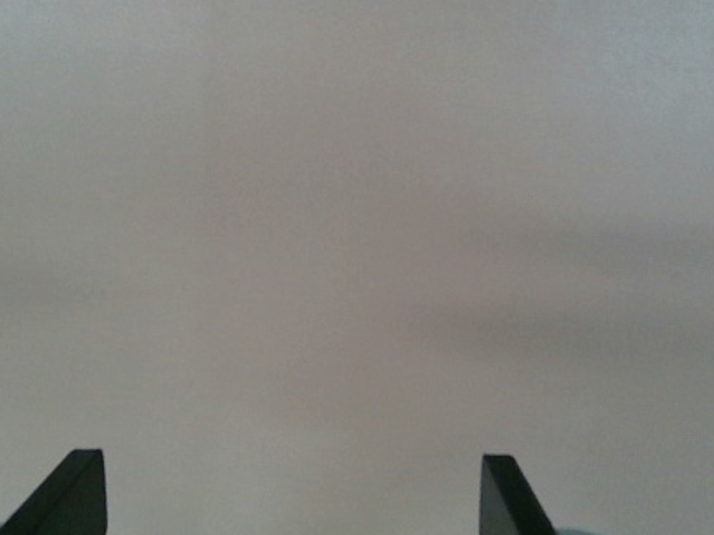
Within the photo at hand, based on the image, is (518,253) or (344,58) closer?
(344,58)

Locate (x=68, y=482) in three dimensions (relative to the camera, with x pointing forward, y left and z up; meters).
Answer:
(0.132, 0.059, -0.044)

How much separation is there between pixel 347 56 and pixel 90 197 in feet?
0.872

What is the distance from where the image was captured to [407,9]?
53.3cm

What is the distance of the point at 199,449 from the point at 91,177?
11.53 inches

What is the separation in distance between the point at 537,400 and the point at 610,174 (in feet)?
0.767

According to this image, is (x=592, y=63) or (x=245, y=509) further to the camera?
(x=245, y=509)

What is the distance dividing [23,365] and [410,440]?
1.285 feet

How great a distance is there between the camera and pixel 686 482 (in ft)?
2.247

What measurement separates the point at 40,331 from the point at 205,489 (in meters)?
0.233

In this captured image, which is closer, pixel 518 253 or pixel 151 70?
pixel 151 70

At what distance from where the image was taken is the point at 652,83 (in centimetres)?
55.9

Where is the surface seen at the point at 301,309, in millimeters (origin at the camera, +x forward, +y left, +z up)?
(614, 53, -40)

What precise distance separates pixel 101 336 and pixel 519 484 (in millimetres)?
559

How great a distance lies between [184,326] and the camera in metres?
0.616

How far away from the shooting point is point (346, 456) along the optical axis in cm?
66.4

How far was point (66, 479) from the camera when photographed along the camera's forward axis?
13.2 cm

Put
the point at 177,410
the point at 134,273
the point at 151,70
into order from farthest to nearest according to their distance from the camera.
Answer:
the point at 177,410
the point at 134,273
the point at 151,70

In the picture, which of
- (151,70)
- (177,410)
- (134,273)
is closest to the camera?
(151,70)

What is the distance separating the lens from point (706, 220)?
0.599 metres

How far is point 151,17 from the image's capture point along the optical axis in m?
0.529

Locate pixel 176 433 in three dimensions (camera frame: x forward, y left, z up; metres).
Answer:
(0.651, 0.183, -0.168)

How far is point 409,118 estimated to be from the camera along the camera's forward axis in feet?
1.840
